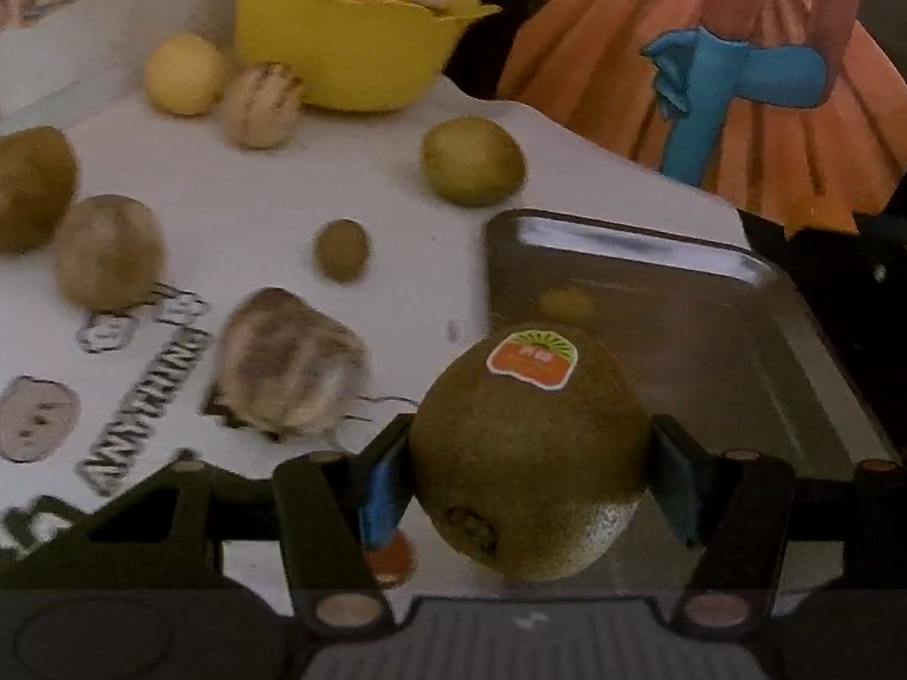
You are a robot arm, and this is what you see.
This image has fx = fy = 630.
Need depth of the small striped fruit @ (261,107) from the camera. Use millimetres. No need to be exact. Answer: 343
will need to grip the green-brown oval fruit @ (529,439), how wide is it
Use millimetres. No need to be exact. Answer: 53
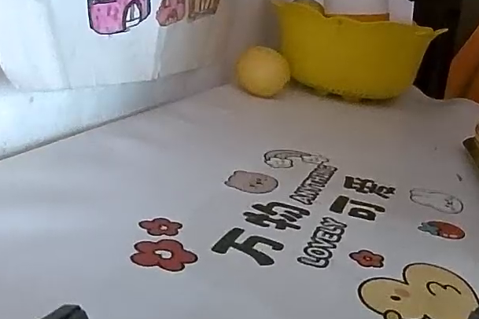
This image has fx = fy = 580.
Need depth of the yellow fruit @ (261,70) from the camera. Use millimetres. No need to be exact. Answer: 623
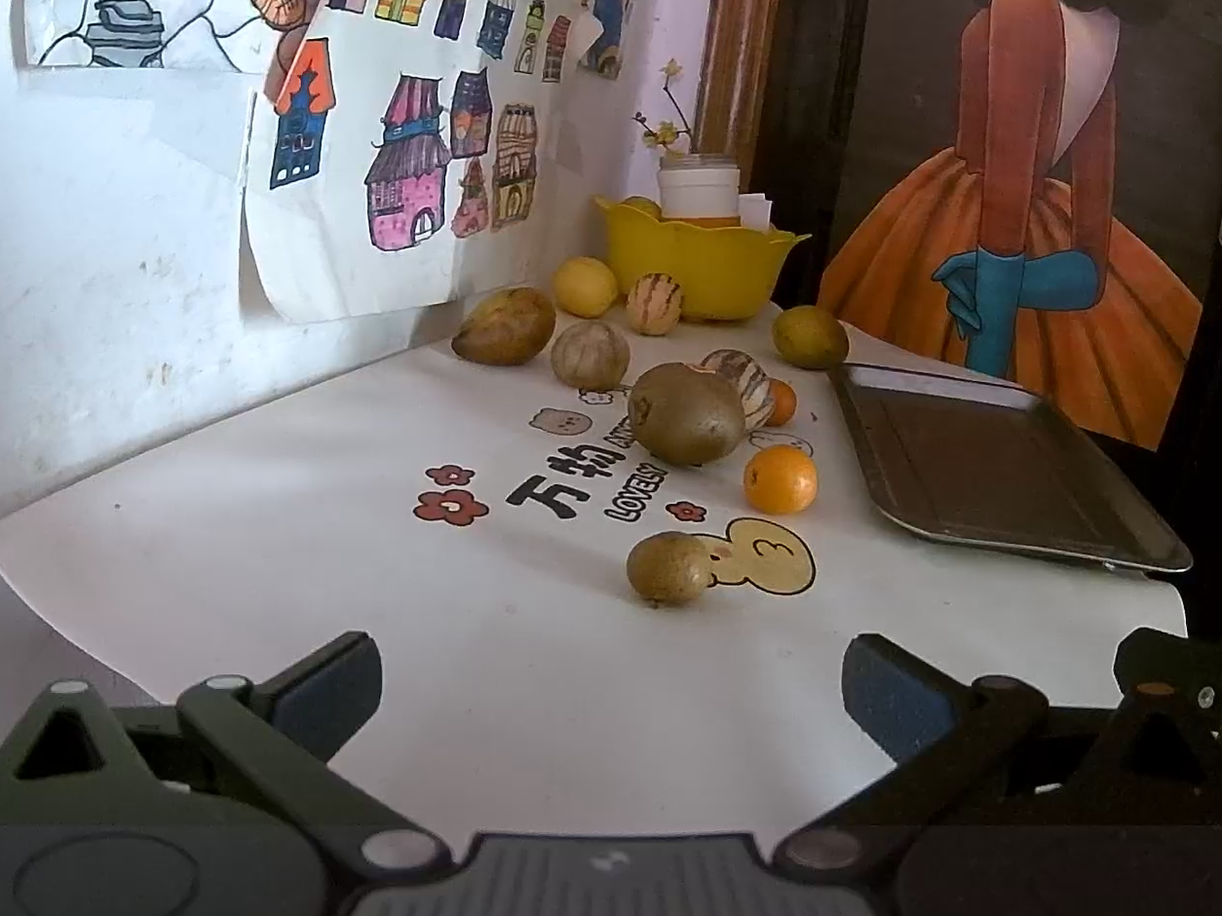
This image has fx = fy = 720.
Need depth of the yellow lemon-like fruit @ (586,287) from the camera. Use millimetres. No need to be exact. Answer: 635
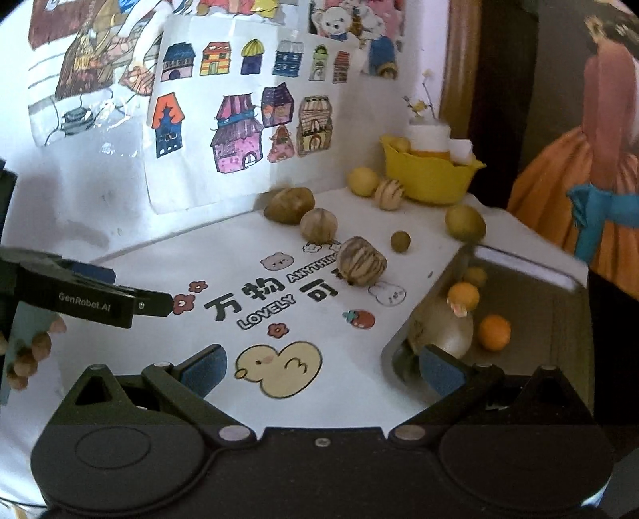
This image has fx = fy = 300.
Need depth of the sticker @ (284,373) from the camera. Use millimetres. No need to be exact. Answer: 228
